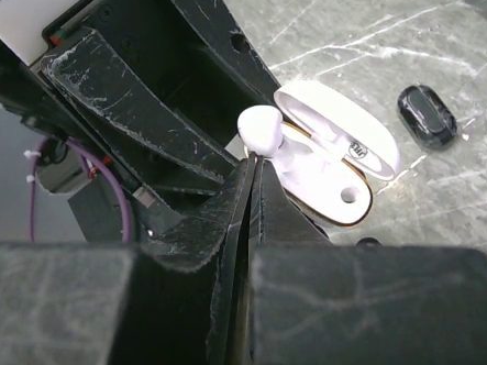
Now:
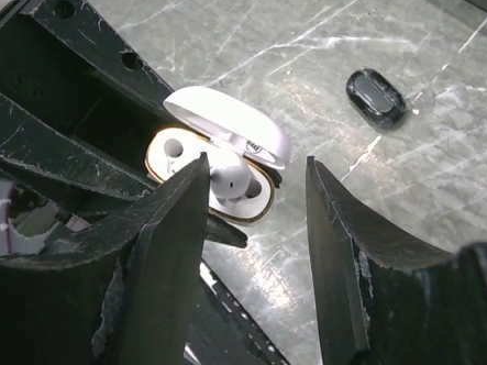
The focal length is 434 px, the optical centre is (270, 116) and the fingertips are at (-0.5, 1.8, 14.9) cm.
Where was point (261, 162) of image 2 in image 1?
[361, 168]
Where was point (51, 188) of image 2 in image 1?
[133, 156]
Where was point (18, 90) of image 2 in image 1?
[126, 54]
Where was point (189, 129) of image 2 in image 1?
[290, 122]
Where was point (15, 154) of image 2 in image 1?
[121, 118]
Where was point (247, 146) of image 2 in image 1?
[350, 150]
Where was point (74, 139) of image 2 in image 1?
[176, 112]
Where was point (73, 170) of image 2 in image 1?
[172, 144]
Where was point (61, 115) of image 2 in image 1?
[156, 85]
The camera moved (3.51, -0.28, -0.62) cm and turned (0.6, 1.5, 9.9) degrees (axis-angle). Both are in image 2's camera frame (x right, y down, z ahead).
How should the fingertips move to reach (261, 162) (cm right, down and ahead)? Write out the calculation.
Same point in image 1: (361, 168)
Lens distortion: small
With the camera's turn undone = (361, 168) rotated by (-0.6, -1.5, -9.9) degrees = (357, 157)
Parallax in x = 357 − 261 = 96 px
Pixels from centre = 357 − 270 = 87 px
Depth = (focal length × move right − pixels from centre × move ahead) ÷ parallax = (434 × 3.51 − 87 × (-0.62)) ÷ 96 = (1523.34 − (-53.94)) ÷ 96 = 1577.28 ÷ 96 = 16.4 cm
Right of the camera = (x − centre x) × depth ÷ focal length = (261 − 270) × 16.4 ÷ 434 = -0.3 cm
Down from the camera = (y − centre y) × depth ÷ focal length = (162 − 116) × 16.4 ÷ 434 = 1.7 cm
Offset = (right, down, depth) − fingertips = (-0.3, 1.7, 16.4) − (-0.5, 1.8, 14.9) = (0.2, -0.1, 1.5) cm
Between the fingers? maybe
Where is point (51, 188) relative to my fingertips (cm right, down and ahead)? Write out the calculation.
Same point in image 1: (133, 156)
Lens distortion: small
With the camera's turn undone = (133, 156) rotated by (-0.6, -1.5, -9.9) degrees = (130, 185)
Parallax in x = 130 − 51 = 79 px
Pixels from centre = 130 − 270 = -140 px
Depth = (focal length × move right − pixels from centre × move ahead) ÷ parallax = (434 × 3.51 − (-140) × (-0.62)) ÷ 79 = (1523.34 − 86.8) ÷ 79 = 1436.54 ÷ 79 = 18.2 cm
Right of the camera ≈ -9.4 cm
Down from the camera ≈ 3.0 cm
Offset = (right, down, depth) − fingertips = (-9.4, 3.0, 18.2) − (-0.5, 1.8, 14.9) = (-8.9, 1.2, 3.3) cm
Between the fingers? no
